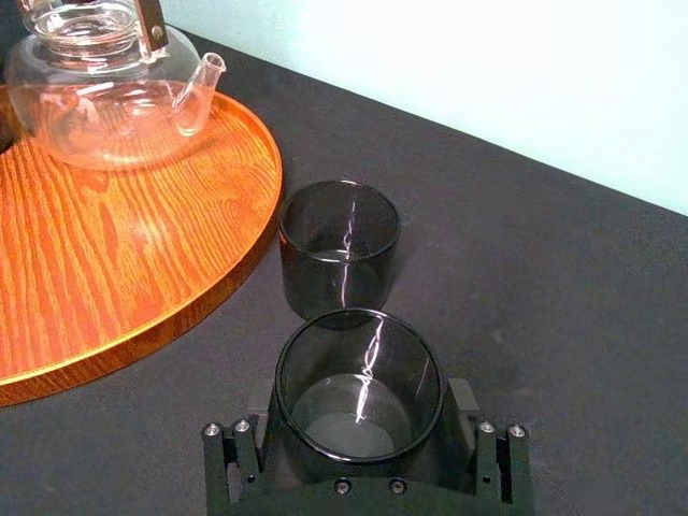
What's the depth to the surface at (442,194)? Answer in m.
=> 0.333
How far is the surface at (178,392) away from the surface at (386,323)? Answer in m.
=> 0.112
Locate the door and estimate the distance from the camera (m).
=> door not visible
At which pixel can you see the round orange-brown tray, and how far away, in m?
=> (129,247), 0.276 m
